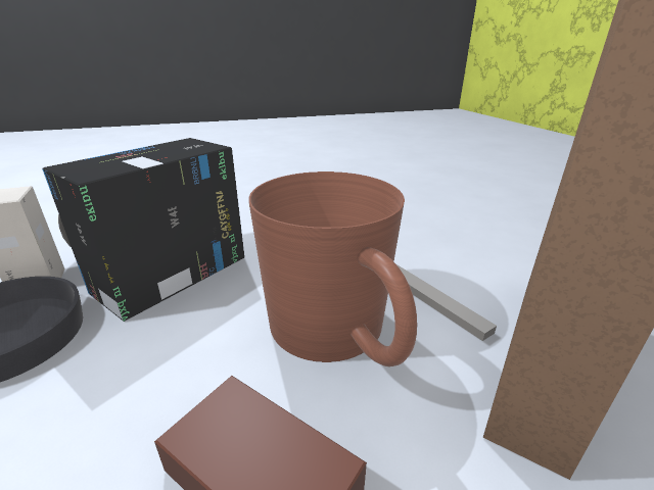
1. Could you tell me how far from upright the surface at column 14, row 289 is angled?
roughly 7°
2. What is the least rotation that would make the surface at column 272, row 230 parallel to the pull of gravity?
roughly 3°
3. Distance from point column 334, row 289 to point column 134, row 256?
roughly 6 inches
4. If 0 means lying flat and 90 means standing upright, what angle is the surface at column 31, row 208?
roughly 90°
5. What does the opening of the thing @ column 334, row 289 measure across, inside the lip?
roughly 3 inches
